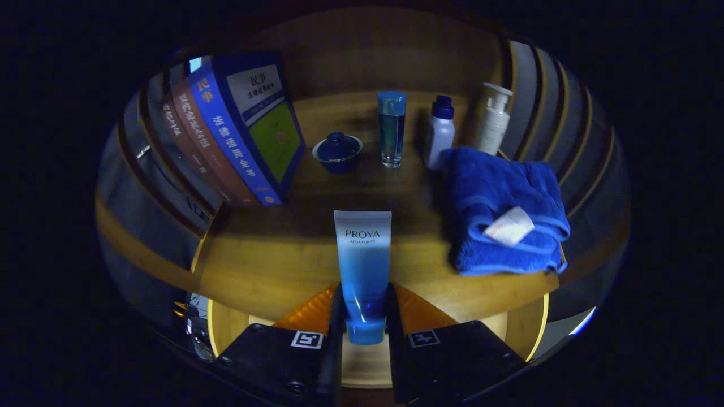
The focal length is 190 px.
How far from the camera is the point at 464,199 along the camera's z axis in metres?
0.14

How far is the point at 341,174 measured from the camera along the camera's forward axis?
28.0cm

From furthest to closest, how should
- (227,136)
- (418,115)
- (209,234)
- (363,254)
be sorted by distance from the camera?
(418,115)
(209,234)
(227,136)
(363,254)

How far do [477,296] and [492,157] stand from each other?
0.581 ft

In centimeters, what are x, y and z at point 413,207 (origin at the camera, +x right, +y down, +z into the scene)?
(6.0, -0.5, 22.9)

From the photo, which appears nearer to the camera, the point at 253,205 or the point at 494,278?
the point at 494,278

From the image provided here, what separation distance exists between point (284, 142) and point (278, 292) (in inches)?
9.97

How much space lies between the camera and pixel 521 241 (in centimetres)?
11.9

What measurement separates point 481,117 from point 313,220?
14.08 inches

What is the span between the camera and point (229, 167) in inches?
7.43

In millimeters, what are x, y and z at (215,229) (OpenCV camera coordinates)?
(-245, 35, 227)

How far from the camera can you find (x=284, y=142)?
26.5 centimetres

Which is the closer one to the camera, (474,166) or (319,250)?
(474,166)

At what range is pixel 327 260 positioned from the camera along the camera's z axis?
0.20 meters

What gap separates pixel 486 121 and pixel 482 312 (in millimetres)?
291

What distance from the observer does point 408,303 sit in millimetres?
100

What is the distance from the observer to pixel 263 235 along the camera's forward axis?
22.1 centimetres

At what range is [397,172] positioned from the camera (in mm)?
272

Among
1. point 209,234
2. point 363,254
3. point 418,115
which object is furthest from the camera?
point 418,115

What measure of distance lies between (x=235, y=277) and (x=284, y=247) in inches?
3.52

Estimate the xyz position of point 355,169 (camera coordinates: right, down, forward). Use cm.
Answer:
(-1.6, -7.4, 28.3)

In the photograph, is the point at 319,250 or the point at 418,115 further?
the point at 418,115

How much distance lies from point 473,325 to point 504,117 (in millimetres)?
298
